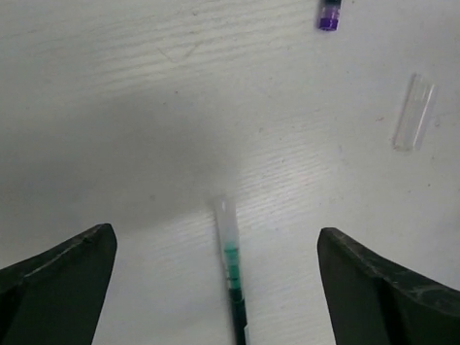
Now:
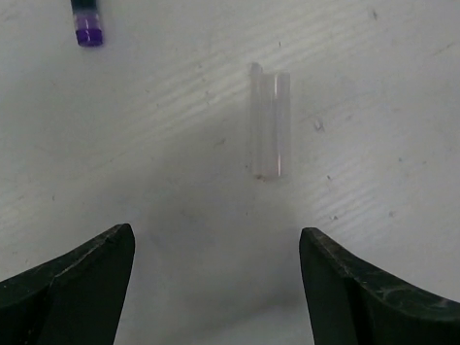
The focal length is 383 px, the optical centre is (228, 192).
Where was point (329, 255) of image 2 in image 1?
on the gripper
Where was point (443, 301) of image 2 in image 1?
on the gripper
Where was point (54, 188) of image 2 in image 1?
[264, 122]
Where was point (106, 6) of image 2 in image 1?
[341, 5]
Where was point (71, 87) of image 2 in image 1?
[300, 54]
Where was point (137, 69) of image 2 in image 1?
[346, 55]
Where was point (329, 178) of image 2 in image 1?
[433, 158]
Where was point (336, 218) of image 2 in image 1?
[429, 185]
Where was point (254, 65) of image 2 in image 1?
[417, 74]
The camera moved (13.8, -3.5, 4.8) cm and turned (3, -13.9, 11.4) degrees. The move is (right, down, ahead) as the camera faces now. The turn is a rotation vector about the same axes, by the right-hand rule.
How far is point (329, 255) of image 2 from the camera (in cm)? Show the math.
Same point in image 1: it moves with the camera, so can't triangulate
Depth by eye: about 11.0 cm
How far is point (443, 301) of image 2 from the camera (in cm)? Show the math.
Same point in image 1: it moves with the camera, so can't triangulate
Depth by eye: about 7.7 cm
